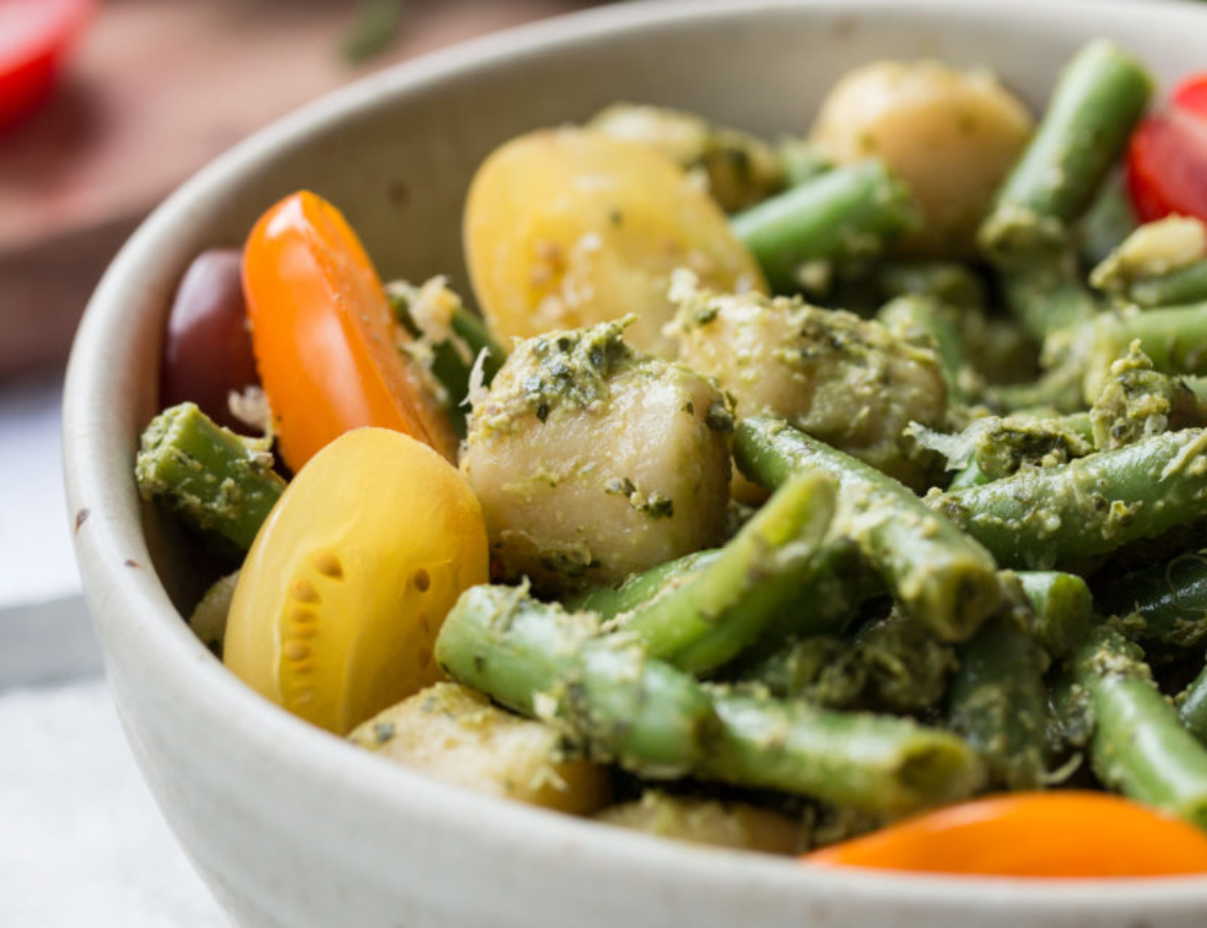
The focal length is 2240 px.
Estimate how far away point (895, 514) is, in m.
0.18
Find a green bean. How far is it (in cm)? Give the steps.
Position in the image: (688, 712)
Edge pixels: (440, 638), (971, 790)
Size in pixels = sqrt((971 - 440)**2 + (790 - 638)**2) = 552 px
Physical size ~ 4.2 cm
Distance from the camera = focal length * physical size / size in pixels = 2240 * 4.2 / 552 = 17.0 cm
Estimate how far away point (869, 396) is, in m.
0.21
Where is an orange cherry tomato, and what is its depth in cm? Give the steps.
Position in the image: (331, 335)
Edge pixels: (273, 208), (450, 460)
Size in pixels = sqrt((450 - 273)**2 + (460 - 208)**2) = 308 px
Physical size ~ 2.9 cm
Distance from the camera = focal length * physical size / size in pixels = 2240 * 2.9 / 308 = 21.1 cm
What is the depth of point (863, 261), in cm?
25.8
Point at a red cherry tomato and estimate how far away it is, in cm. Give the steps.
Position in the image: (208, 338)
Edge pixels: (203, 411), (215, 248)
Size in pixels = sqrt((215 - 203)**2 + (411 - 248)**2) = 163 px
Physical size ~ 1.6 cm
Distance from the camera = focal length * physical size / size in pixels = 2240 * 1.6 / 163 = 22.0 cm
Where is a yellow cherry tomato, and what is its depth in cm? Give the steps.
Position in the image: (354, 579)
Edge pixels: (285, 706), (427, 445)
Size in pixels = sqrt((427 - 285)**2 + (706 - 445)**2) = 297 px
Physical size ~ 2.5 cm
Distance from the camera = focal length * physical size / size in pixels = 2240 * 2.5 / 297 = 18.9 cm
